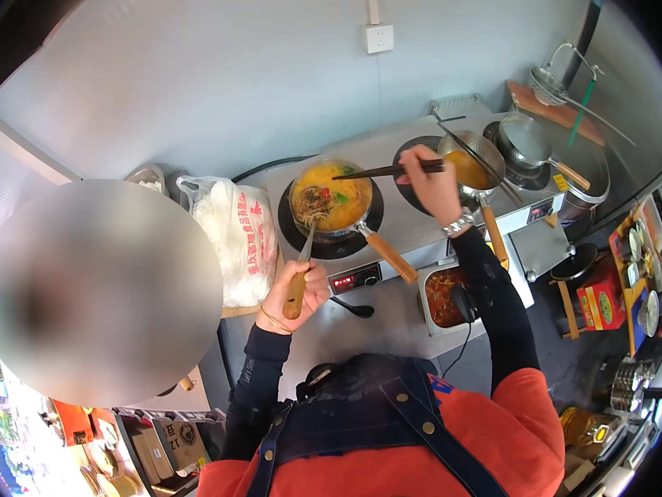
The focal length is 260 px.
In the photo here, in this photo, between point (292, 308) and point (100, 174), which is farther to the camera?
point (100, 174)

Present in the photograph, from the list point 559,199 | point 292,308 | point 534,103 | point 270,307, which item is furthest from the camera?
point 534,103

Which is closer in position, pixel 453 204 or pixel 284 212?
pixel 453 204

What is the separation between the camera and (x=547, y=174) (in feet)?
2.062

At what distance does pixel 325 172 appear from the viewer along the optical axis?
2.087ft

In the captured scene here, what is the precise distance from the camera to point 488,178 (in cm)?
61.1

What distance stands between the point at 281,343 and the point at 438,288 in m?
0.441

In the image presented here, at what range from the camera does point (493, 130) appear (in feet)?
2.261

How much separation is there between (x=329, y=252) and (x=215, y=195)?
38.7cm

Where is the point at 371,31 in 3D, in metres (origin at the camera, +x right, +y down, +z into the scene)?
(0.124, -0.602, 0.512)

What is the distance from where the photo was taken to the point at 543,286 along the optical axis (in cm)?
121.9

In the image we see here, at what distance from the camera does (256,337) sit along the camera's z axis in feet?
1.122

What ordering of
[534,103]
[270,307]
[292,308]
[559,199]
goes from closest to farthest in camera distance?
[292,308] < [270,307] < [559,199] < [534,103]

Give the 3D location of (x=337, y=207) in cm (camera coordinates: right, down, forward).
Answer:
(1.7, -9.9, 61.2)

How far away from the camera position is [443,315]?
0.596m

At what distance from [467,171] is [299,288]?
579mm

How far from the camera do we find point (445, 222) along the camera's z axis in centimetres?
35.9

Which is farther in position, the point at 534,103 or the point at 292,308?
the point at 534,103

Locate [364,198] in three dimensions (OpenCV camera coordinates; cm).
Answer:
(8.4, -12.4, 62.1)

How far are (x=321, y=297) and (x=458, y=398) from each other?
24.9 cm

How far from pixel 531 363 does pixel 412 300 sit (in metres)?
0.470

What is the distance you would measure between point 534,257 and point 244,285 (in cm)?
92.0

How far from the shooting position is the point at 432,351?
0.656 m
